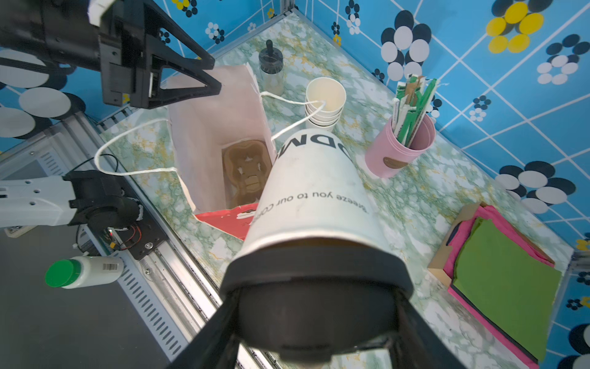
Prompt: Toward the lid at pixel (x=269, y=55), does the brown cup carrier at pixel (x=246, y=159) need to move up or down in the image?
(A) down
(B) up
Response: B

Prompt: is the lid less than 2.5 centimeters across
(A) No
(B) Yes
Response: A

